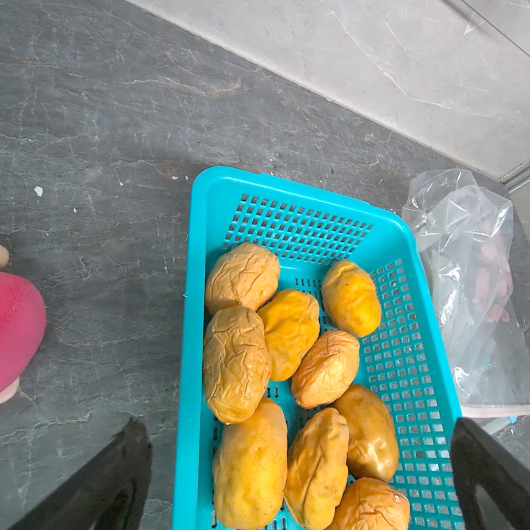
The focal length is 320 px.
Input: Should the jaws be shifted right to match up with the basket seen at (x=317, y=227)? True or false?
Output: true
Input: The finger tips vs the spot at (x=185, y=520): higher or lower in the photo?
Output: higher
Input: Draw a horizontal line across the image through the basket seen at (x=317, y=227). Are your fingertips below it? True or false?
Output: true
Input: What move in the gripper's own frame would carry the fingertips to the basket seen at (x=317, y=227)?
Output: right: 0.018 meters / down: 0.050 meters / forward: 0.287 meters
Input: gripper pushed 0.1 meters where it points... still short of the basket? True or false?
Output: true
